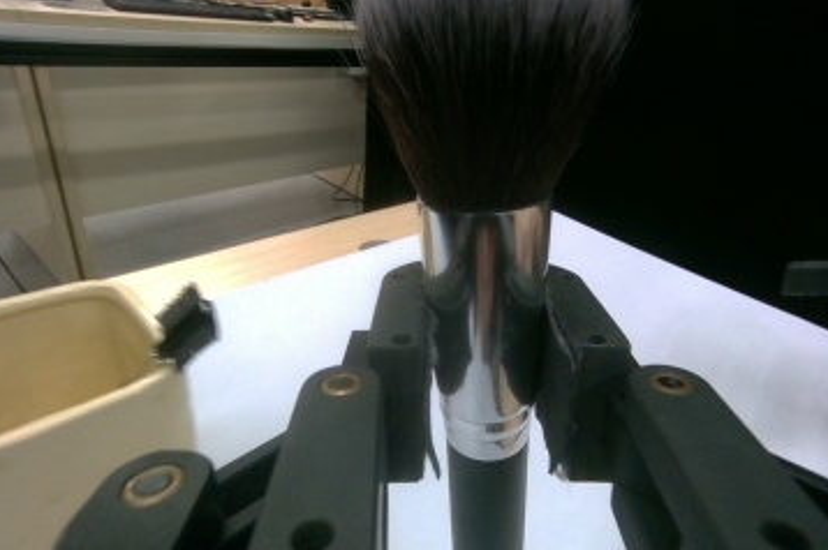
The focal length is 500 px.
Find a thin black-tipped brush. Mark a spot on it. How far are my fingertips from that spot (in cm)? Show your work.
Where the fingertips would meet: at (476, 301), depth ≈ 11.2 cm
Thin black-tipped brush: at (489, 65), depth ≈ 6.4 cm
Forward = object depth − fingertip depth = 6.4 − 11.2 = -4.8 cm
Right of the fingertips ≈ -0.3 cm
Down from the fingertips ≈ -3.3 cm
Straight-line distance = √(forward² + right² + down²) = √((-4.8)² + (-0.3)² + (-3.3)²) = 5.8 cm
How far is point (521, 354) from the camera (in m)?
0.087
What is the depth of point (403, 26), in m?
0.064
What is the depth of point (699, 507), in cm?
5.0
